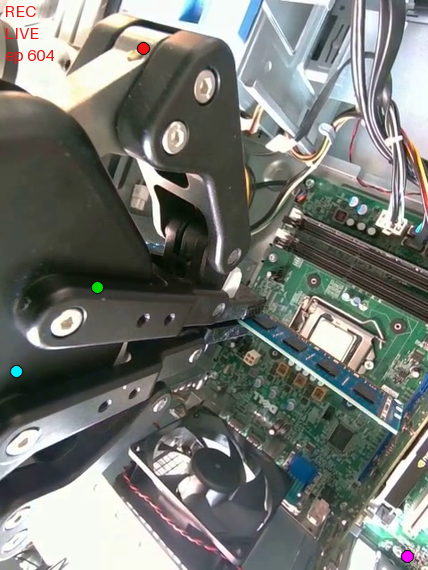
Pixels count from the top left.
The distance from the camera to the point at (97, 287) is 7.0 centimeters.
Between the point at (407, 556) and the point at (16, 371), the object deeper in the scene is the point at (407, 556).
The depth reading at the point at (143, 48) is 7.5 centimeters.
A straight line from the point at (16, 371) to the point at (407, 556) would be 33.4 centimeters long.
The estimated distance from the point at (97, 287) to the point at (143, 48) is 5.2 centimeters.
